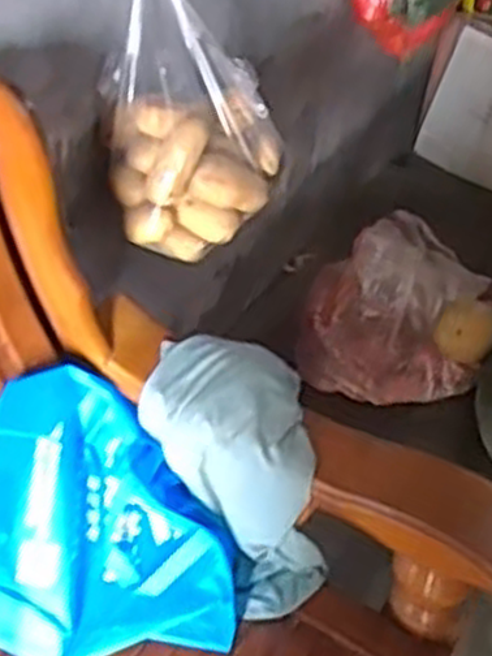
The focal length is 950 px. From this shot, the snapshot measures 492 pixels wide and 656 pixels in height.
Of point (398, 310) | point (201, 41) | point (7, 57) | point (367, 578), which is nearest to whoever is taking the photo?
point (7, 57)

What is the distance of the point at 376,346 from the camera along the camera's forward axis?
1811 mm

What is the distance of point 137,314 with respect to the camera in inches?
49.94

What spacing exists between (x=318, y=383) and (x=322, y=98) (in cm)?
60.7

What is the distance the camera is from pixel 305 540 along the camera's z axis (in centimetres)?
124.9

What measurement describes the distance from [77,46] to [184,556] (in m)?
0.669

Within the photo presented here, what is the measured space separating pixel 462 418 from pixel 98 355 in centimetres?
83.0

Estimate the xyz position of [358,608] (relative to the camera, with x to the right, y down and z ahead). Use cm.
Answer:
(14.1, 35.0, 121.5)

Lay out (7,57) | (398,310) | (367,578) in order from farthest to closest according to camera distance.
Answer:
1. (398,310)
2. (367,578)
3. (7,57)

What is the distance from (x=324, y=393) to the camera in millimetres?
1885

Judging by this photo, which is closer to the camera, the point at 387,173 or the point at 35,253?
the point at 35,253

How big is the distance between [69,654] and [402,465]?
0.468 m

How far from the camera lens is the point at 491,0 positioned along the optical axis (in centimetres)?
231.9

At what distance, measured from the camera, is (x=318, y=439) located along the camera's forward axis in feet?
3.668

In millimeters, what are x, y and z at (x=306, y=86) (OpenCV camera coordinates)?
(123, -493, 1924)

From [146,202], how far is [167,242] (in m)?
0.063

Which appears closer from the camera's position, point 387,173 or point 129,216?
point 129,216

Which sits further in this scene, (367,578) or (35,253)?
(367,578)

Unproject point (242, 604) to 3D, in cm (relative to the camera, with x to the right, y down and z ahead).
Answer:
(-0.4, 34.1, 119.9)

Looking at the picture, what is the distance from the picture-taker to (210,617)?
3.847 feet

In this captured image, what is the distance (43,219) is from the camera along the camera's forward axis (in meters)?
1.121

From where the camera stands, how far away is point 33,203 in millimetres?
1109

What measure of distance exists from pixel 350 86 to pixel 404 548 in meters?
1.314
